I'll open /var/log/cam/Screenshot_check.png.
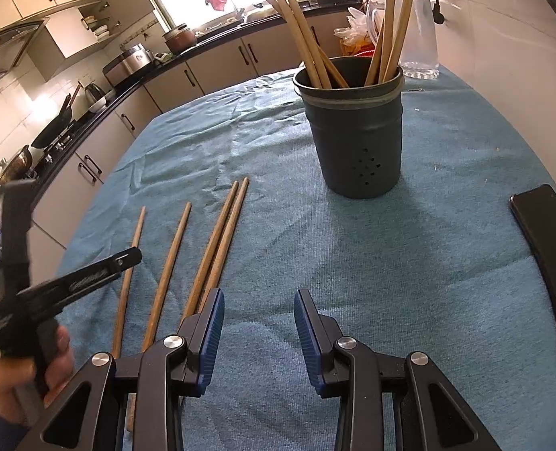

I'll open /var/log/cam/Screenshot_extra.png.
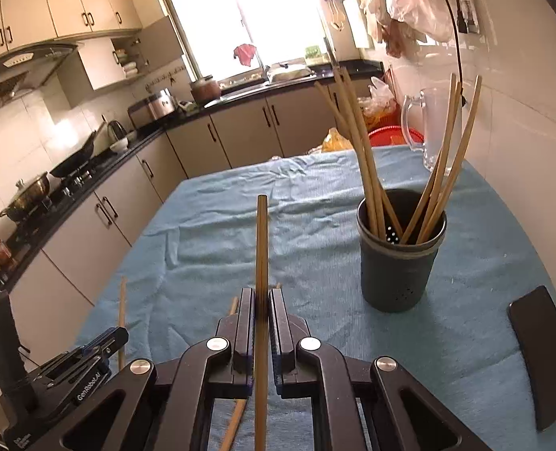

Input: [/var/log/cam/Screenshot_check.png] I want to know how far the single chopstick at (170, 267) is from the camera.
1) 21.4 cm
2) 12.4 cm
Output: 1
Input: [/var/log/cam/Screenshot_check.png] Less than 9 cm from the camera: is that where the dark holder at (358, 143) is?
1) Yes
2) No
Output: 2
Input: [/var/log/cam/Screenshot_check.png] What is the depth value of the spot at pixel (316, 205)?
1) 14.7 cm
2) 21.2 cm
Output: 2
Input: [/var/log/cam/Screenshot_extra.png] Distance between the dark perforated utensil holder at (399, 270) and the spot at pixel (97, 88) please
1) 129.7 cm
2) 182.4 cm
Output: 2
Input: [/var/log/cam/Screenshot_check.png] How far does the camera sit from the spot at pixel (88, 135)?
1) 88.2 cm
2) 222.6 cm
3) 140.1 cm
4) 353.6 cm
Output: 1
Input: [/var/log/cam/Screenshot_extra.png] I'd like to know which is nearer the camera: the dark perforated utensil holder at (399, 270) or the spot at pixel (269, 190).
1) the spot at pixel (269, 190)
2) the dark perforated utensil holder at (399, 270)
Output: 2
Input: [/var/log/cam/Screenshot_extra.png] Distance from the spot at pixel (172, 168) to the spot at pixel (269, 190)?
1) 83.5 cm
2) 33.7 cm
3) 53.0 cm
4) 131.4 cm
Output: 4
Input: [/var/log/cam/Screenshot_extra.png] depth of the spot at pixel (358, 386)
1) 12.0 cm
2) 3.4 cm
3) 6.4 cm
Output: 3
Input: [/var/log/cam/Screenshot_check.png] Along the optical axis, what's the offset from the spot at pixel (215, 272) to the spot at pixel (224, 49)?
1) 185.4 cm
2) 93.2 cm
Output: 2
